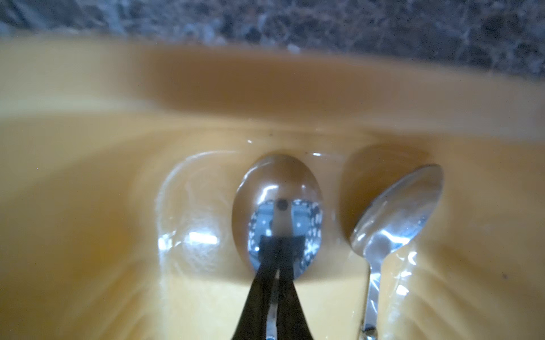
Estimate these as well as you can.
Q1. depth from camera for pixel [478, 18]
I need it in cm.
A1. Estimated at 7.7 centimetres.

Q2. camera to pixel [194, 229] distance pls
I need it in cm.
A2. 9.2 centimetres from the camera.

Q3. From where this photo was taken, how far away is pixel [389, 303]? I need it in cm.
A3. 11.1 centimetres, roughly.

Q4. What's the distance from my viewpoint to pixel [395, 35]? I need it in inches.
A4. Depth: 3.0 inches.

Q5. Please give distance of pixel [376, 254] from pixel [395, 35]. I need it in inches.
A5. That's roughly 3.6 inches.

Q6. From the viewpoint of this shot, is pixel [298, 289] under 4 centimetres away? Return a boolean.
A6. False

